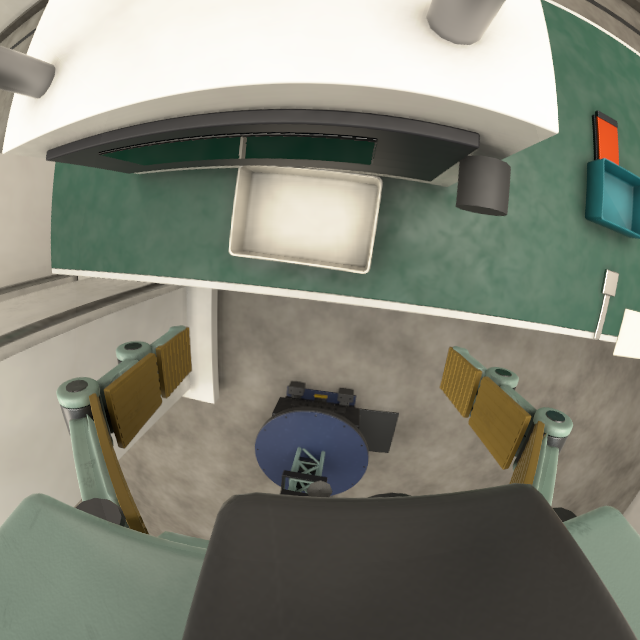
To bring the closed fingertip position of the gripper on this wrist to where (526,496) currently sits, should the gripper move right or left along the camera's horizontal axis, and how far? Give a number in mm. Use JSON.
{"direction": "right", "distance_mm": 20}

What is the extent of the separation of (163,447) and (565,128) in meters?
2.221

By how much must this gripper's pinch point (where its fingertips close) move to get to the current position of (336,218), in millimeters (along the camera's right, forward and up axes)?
(22, 197, 162)

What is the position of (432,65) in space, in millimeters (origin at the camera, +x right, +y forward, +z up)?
(63, 125, 143)

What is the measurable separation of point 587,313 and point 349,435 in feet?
3.193

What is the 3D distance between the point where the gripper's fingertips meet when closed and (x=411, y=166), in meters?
0.200

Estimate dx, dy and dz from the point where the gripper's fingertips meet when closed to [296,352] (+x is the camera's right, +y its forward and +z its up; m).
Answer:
(-0.105, 1.180, -0.119)

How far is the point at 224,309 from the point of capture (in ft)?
4.496

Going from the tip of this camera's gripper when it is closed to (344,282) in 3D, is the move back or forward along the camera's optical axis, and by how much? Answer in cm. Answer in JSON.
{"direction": "forward", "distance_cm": 22.1}

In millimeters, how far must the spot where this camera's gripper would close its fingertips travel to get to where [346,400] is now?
1200

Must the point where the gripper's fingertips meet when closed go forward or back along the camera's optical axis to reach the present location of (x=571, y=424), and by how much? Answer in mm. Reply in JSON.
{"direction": "back", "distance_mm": 100}

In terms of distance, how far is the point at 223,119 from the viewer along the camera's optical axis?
0.183 metres

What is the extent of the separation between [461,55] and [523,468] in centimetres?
20.9

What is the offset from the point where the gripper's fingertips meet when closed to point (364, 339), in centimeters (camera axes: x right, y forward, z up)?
(19.2, 112.7, -5.8)

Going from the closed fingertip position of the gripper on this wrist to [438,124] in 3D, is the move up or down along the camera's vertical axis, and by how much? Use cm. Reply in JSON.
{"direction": "up", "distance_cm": 15.7}

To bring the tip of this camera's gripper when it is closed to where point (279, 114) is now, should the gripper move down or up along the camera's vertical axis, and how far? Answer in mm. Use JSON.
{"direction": "up", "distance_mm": 166}

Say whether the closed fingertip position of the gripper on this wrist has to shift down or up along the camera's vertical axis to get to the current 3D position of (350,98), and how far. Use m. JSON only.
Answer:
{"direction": "up", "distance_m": 0.160}

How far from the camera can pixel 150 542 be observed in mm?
32

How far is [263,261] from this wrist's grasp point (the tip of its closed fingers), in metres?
0.264

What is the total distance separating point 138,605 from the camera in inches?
0.85
